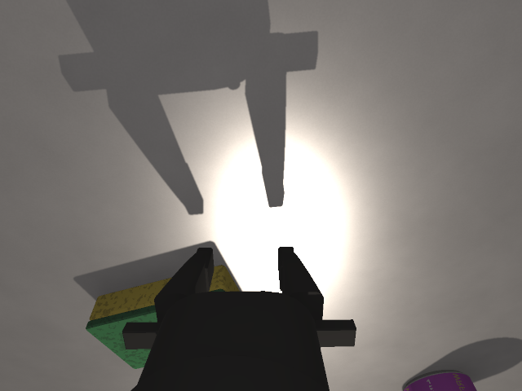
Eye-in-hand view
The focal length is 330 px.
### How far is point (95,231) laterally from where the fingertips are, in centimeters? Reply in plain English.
The side-to-side move that centers the gripper on point (95,231) is 9.2 centimeters left.

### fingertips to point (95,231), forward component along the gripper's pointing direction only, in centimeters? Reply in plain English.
Projected onto the approach axis, the distance from the fingertips to point (95,231) comes to 1.6 centimeters.

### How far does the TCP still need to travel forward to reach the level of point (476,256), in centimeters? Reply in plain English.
The along-axis distance from the fingertips to point (476,256) works out to 4.2 centimeters.

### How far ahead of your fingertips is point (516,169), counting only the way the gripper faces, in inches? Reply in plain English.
The forward distance from the fingertips along the approach axis to point (516,169) is 0.8 inches.

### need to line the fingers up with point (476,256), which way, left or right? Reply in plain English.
Compared with the jaws, point (476,256) is off to the right.

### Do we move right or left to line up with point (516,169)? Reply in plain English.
For alignment with point (516,169), the direction of travel is right.

